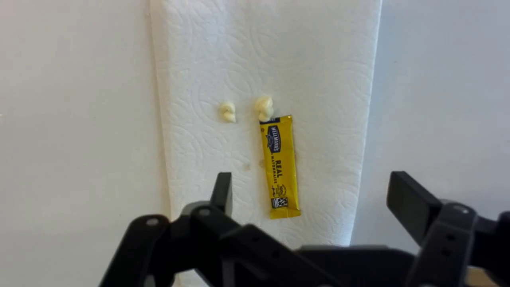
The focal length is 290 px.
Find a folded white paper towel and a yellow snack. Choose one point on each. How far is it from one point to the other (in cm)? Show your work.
Folded white paper towel: pixel (315, 60), depth ≈ 23.3 cm
Yellow snack: pixel (281, 171), depth ≈ 27.1 cm
Gap across the image ≈ 9.5 cm
Depth gap = 27.1 - 23.3 = 3.8 cm
Total distance = √(gap across the image² + depth gap²) = √(9.5² + 3.8²) = 10.2 cm
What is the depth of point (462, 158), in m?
0.267
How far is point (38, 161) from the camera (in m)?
0.278
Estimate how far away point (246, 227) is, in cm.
9.9
